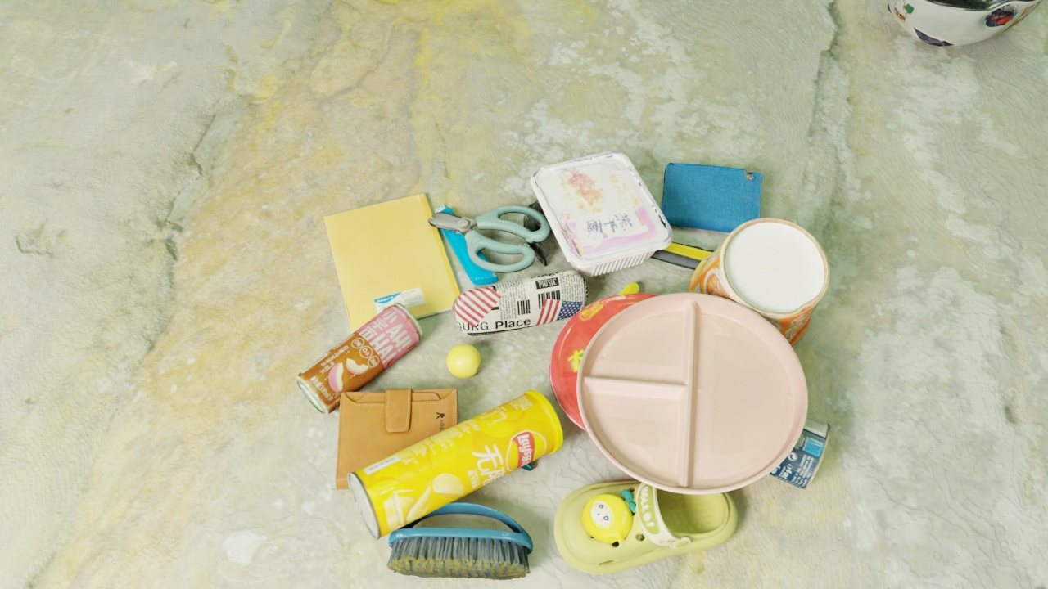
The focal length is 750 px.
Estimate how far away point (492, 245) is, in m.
0.965
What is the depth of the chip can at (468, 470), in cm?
75.9
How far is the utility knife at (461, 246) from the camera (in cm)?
100.1
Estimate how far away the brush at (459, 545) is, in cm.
74.7
